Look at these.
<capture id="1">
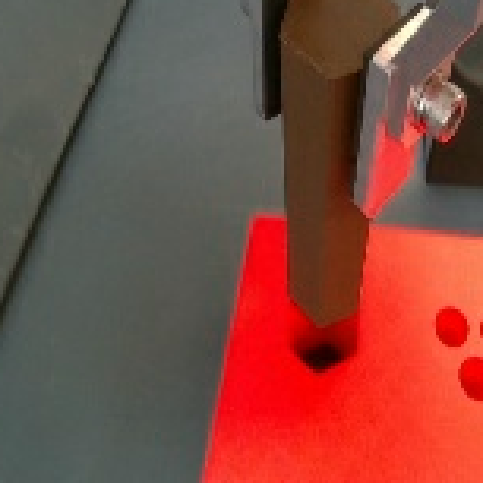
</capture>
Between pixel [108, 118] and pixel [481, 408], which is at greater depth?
pixel [108, 118]

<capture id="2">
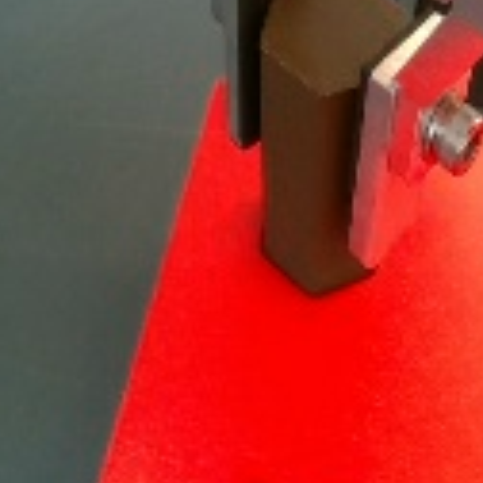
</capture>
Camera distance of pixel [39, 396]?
around 202 mm

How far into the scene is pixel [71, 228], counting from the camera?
around 237 mm

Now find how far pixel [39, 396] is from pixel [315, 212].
around 114 mm

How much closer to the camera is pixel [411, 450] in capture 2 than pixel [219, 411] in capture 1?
78 mm

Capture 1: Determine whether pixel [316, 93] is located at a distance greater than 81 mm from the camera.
yep

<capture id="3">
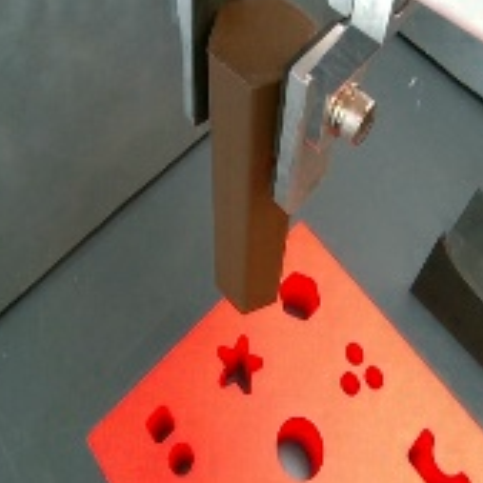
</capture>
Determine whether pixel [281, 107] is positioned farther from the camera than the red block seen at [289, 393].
nope

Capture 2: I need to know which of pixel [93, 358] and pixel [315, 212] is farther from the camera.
pixel [93, 358]

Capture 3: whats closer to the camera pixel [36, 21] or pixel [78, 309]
pixel [36, 21]

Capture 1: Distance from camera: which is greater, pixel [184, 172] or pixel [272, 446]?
pixel [184, 172]

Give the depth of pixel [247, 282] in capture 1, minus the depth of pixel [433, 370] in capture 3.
-181 mm

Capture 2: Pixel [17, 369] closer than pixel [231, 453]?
nope

